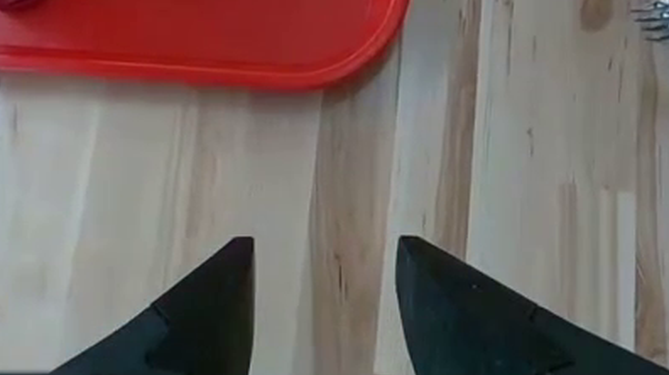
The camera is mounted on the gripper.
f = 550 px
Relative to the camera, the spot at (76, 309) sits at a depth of 0.304 metres.
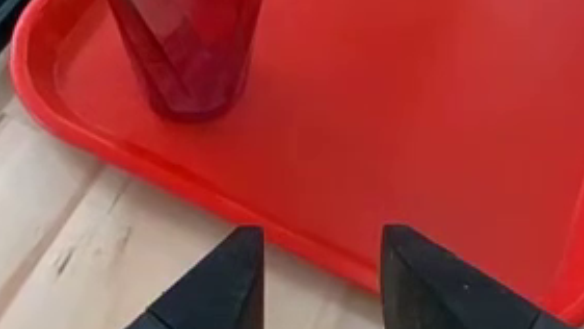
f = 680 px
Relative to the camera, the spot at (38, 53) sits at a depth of 0.380 metres.
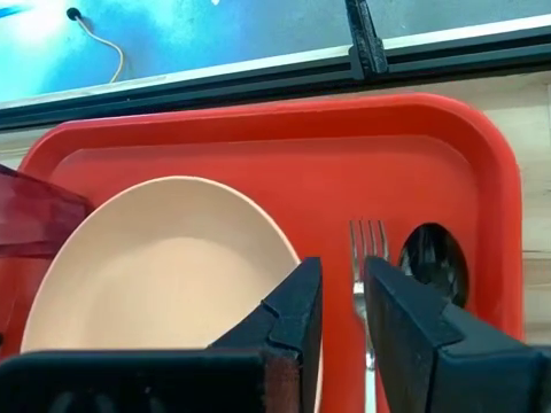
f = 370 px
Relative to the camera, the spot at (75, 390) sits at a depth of 0.037 metres.
